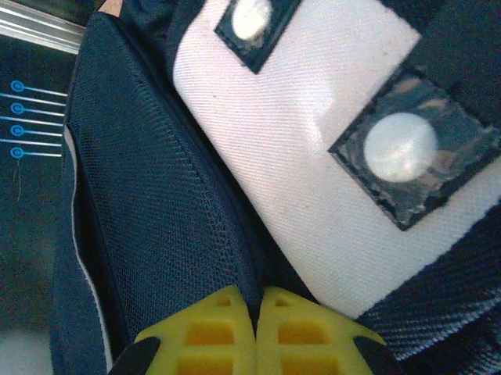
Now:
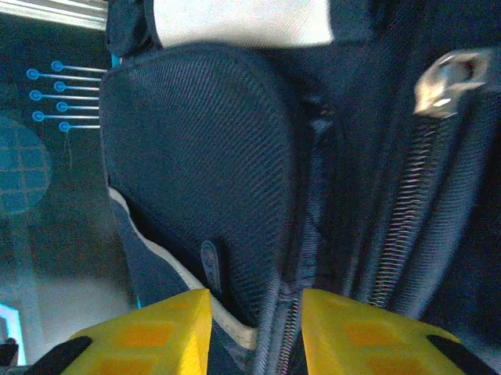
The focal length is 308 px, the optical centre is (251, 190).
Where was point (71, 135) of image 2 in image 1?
[24, 163]
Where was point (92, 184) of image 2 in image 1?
[42, 219]
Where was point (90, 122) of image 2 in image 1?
[48, 149]
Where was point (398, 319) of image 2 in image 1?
on the gripper
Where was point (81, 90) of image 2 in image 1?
[41, 114]
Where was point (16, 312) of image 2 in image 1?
out of view
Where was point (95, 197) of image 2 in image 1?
[43, 233]
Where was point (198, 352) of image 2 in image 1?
on the gripper
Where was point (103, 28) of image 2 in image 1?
[76, 52]
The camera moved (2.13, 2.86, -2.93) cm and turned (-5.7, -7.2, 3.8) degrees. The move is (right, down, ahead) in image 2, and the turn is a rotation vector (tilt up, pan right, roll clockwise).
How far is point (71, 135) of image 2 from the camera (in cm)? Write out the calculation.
In image 1: (24, 163)
Lens distortion: small
Corrected for the turn = (24, 163) rotated by (5.7, 7.2, -3.8) degrees = (75, 148)
Shift in y = 148 - 135 = 13 px
Pixels from centre = 148 - 190 = -42 px
Depth = (focal length * move down - pixels from centre * move ahead) / shift = (308 * 2.86 - (-42) * (-2.93)) / 13 = (880.88 - 123.06) / 13 = 757.82 / 13 = 58.3 cm
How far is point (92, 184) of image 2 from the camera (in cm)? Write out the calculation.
In image 1: (42, 219)
Lens distortion: small
Corrected for the turn = (42, 219) rotated by (5.7, 7.2, -3.8) degrees = (97, 199)
Shift in y = 199 - 184 = 15 px
Pixels from centre = 199 - 190 = 9 px
Depth = (focal length * move down - pixels from centre * move ahead) / shift = (308 * 2.86 - 9 * (-2.93)) / 15 = (880.88 - (-26.37)) / 15 = 907.25 / 15 = 60.5 cm
